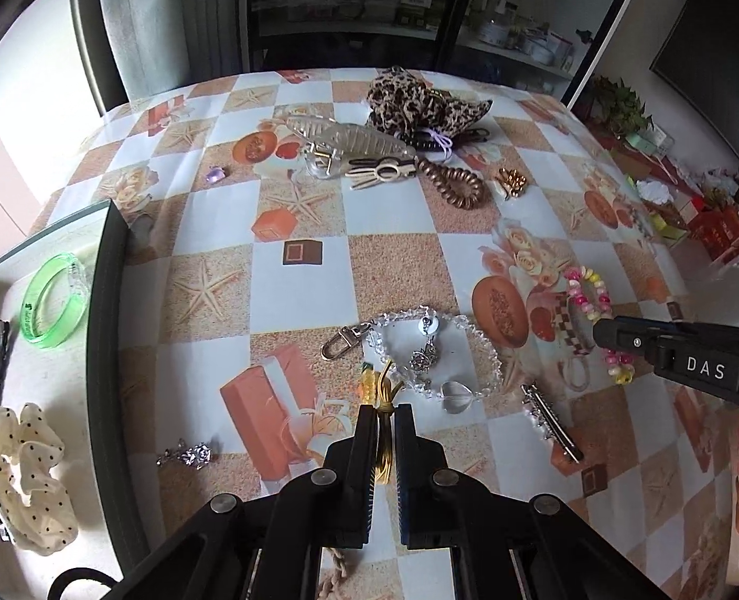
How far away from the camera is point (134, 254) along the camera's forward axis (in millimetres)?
192

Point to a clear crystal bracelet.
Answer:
(479, 339)

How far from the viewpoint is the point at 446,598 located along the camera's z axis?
0.112 m

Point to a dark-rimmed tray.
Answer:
(101,339)

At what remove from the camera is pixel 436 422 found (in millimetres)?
161

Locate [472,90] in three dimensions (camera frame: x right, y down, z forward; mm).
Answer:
(134, -291, 359)

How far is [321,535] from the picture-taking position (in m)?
0.058

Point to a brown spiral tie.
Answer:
(455,185)

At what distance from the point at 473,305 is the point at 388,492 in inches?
4.85

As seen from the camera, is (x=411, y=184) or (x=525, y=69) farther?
(x=525, y=69)

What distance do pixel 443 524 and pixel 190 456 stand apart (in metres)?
0.139

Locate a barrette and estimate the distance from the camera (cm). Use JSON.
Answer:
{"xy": [550, 429], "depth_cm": 15.9}

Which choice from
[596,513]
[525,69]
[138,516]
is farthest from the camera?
[525,69]

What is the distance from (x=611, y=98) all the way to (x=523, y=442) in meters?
1.446

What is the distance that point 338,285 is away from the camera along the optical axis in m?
0.194

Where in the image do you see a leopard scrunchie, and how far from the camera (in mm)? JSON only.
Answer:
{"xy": [415, 104], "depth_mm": 241}

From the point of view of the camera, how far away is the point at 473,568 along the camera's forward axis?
0.130 ft

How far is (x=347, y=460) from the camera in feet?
0.268

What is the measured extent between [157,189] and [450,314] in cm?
25.7

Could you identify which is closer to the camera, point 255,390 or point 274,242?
point 255,390

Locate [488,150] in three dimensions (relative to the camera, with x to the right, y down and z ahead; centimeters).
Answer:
(11.7, -15.5, 28.7)

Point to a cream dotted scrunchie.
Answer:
(21, 475)

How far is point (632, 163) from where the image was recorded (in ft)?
2.978
